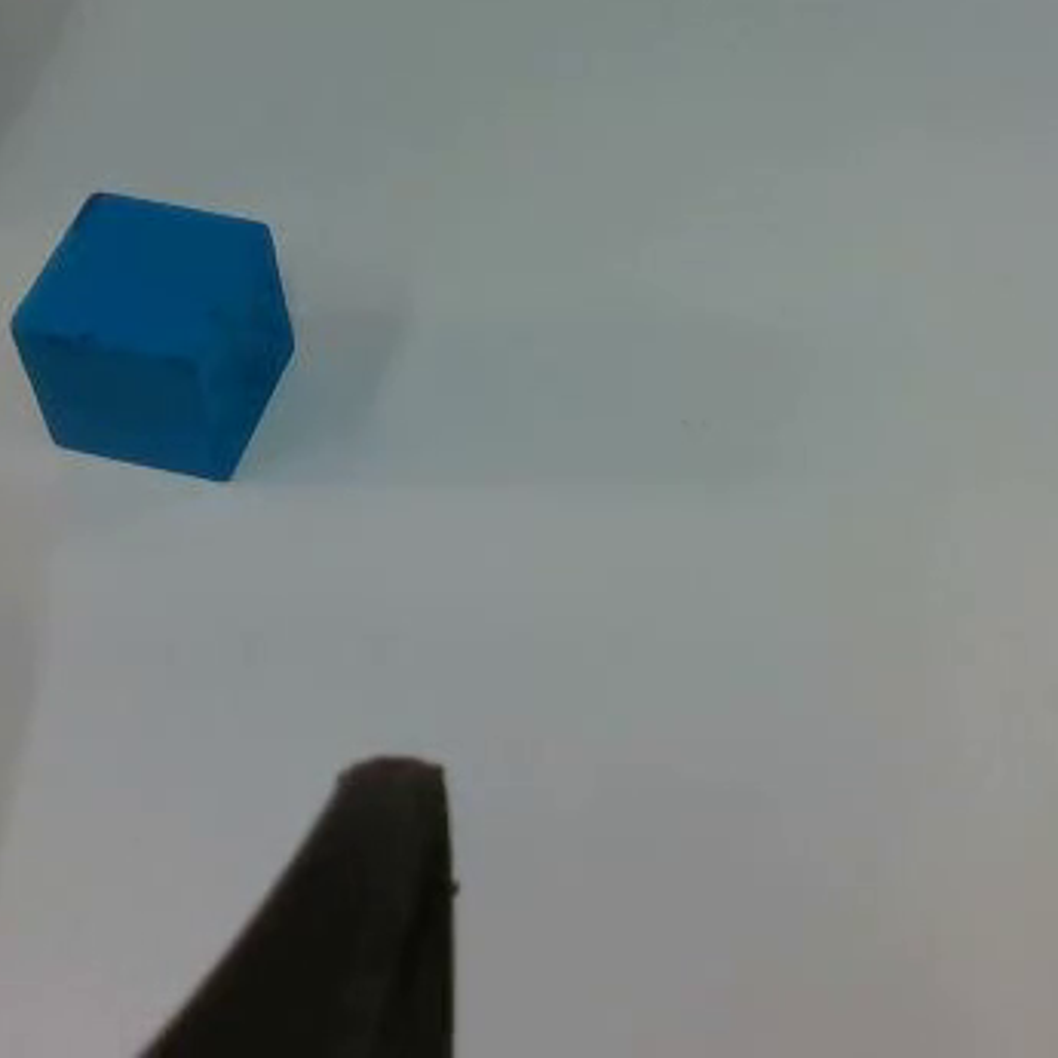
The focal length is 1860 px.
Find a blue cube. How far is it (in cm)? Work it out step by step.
Position in the image: (154, 338)
Edge pixels: (19, 306), (287, 361)
Apparent size = √((287 - 19)² + (361 - 306)²) = 274 px
True size ≈ 7.2 cm
Depth = focal length · true size / apparent size = 1860 · 7.2 / 274 = 48.9 cm
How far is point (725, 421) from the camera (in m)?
0.485
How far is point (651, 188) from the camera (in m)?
0.543
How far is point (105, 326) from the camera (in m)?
0.451
